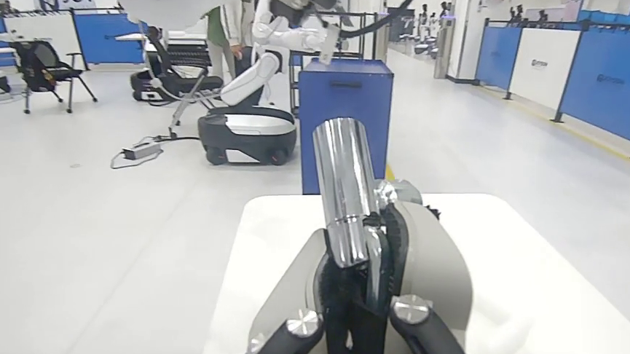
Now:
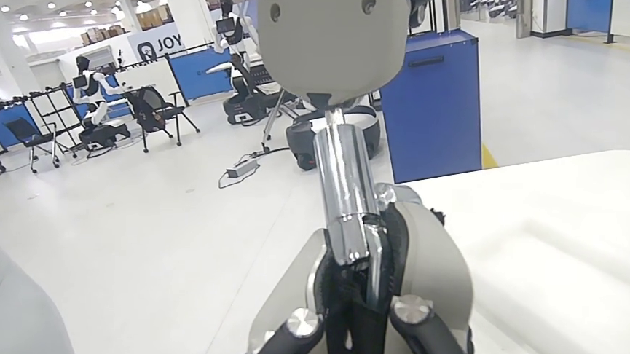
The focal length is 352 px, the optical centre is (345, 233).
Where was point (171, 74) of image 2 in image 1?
[73, 32]
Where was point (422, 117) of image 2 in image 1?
hidden
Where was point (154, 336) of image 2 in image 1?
[13, 323]
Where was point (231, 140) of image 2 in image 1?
[133, 118]
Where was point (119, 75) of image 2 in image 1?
[10, 20]
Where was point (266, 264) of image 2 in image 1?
[158, 255]
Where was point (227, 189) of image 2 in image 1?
[121, 171]
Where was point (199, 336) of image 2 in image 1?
[69, 327]
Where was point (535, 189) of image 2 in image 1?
hidden
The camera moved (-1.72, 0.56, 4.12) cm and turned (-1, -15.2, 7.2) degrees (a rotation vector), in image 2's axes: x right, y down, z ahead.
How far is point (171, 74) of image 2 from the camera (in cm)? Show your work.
In image 1: (73, 32)
Lens distortion: too large to triangulate
Depth by eye ≈ 552.6 cm
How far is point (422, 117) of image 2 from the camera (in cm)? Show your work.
In image 1: hidden, so can't triangulate
Depth by eye ≈ 155.2 cm
